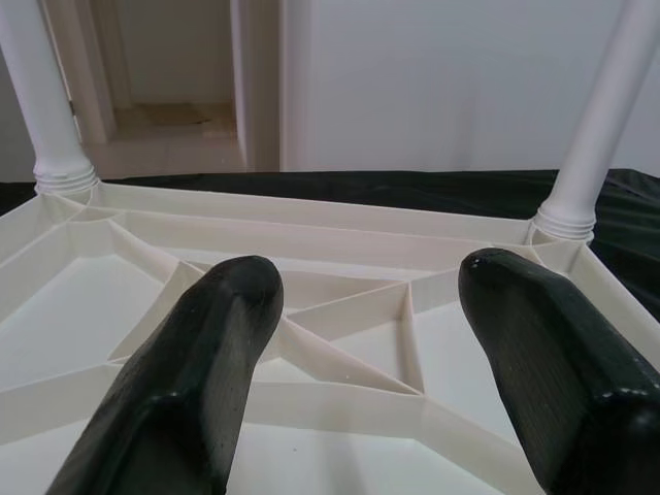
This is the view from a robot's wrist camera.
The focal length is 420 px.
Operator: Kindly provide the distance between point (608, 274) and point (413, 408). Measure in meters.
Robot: 0.211 metres.
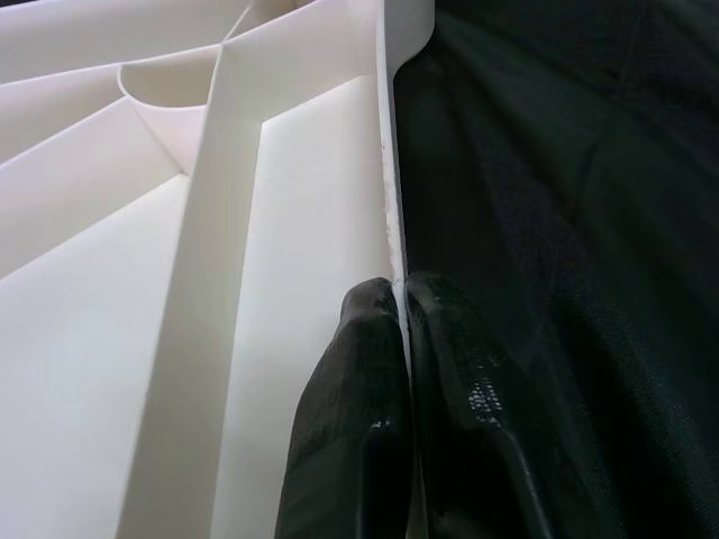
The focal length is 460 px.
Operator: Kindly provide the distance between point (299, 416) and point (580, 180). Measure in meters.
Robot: 0.125 metres.
